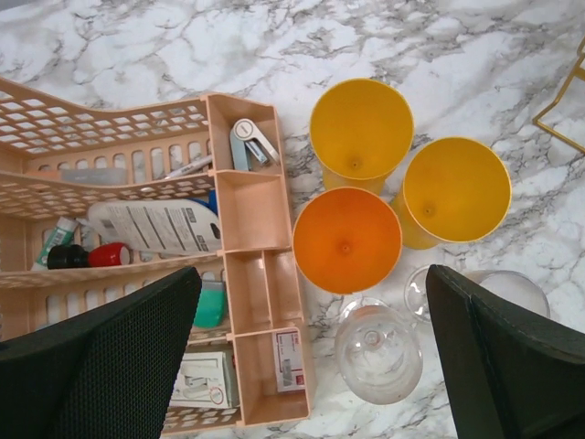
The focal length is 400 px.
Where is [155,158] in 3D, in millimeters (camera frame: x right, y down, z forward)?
(-167, -75, 509)

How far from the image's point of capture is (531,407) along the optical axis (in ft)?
0.228

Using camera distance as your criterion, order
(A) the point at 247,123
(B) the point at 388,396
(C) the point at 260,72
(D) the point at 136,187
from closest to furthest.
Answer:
(B) the point at 388,396
(D) the point at 136,187
(A) the point at 247,123
(C) the point at 260,72

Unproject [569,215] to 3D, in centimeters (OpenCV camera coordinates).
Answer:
(32.6, -0.5, 43.2)

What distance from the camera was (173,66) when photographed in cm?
52.5

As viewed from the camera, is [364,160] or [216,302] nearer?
[364,160]

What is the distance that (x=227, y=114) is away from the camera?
459mm

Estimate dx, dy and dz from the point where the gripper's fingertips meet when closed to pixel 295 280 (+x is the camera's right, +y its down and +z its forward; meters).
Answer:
(-0.003, 0.048, 0.301)

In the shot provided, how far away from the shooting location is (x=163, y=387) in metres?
0.118

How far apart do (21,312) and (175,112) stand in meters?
0.286

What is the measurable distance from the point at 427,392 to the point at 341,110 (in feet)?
1.054

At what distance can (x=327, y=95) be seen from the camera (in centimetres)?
31.8

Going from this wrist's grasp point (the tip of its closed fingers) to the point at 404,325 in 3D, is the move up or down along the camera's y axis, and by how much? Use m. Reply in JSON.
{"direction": "down", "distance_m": 0.056}

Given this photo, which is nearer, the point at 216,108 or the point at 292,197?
the point at 216,108

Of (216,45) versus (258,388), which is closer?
(258,388)

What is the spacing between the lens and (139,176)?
50.9cm

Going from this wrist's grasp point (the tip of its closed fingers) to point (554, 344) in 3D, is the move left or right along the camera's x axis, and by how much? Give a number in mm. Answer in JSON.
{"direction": "right", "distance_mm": 42}

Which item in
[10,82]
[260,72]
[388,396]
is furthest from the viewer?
[260,72]

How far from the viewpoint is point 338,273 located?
1.146 ft

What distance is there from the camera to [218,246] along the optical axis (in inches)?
17.51

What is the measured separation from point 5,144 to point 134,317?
479 millimetres

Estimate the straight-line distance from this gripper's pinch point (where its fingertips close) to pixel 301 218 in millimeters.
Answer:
163

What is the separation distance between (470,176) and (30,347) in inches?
12.90

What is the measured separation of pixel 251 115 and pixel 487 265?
326 mm

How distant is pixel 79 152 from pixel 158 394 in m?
0.481

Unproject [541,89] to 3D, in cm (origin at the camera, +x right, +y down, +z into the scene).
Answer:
(30.6, -16.0, 45.6)

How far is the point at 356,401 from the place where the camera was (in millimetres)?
438
